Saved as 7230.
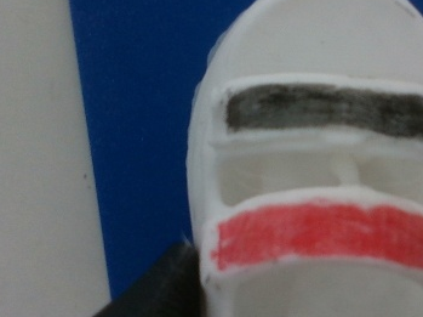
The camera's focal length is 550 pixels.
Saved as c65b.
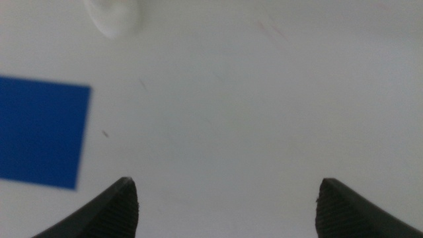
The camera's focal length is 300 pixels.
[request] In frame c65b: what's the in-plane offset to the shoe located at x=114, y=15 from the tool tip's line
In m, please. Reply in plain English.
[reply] Translate 0.109 m to the left and 0.067 m up.
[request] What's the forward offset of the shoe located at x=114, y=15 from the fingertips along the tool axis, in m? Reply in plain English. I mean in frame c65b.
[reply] 0.231 m along the approach axis.
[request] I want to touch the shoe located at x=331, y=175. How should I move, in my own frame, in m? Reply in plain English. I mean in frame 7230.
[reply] 0.001 m to the right, 0.034 m up and 0.017 m back in the hand's frame.
